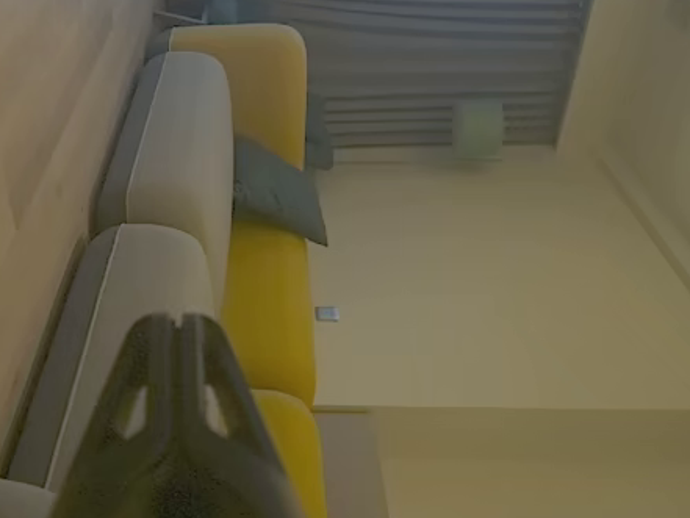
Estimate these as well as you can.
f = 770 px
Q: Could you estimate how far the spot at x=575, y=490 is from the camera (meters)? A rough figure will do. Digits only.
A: 3.05
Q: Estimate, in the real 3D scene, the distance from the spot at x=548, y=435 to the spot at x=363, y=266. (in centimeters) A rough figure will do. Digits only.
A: 104
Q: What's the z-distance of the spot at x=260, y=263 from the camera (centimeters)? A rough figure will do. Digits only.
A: 287
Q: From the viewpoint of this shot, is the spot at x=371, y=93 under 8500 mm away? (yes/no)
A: Yes.
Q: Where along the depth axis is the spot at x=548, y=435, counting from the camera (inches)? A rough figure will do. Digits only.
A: 118
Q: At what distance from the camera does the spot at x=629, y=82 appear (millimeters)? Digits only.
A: 4053
